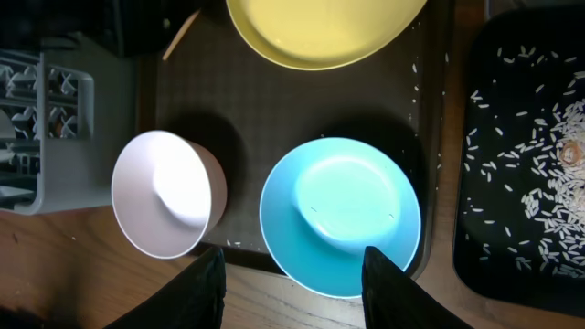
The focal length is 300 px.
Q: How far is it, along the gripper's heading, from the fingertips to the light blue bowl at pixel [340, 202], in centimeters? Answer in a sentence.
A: Ignoring sideways offset, the light blue bowl at pixel [340, 202] is ahead of the fingertips along the tool axis by 15.2 cm.
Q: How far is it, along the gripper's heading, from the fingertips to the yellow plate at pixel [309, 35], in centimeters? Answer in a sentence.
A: Ignoring sideways offset, the yellow plate at pixel [309, 35] is ahead of the fingertips along the tool axis by 21.7 cm.
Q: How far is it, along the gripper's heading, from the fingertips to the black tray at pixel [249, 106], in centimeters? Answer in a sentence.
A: Ignoring sideways offset, the black tray at pixel [249, 106] is ahead of the fingertips along the tool axis by 21.5 cm.
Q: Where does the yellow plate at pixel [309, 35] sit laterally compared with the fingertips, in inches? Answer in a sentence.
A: The horizontal offset in the image from the tool tip to the yellow plate at pixel [309, 35] is 0.6 in to the right.
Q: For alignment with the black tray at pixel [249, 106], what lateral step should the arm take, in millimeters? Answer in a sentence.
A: Measured sideways from the fingers, the position of the black tray at pixel [249, 106] is 41 mm to the left.
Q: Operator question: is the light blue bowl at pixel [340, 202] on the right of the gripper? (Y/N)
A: Y
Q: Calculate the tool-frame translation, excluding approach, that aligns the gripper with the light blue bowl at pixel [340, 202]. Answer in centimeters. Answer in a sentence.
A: To line the gripper up with the light blue bowl at pixel [340, 202] in its own frame, it should move 4.4 cm to the right and 6.9 cm down.
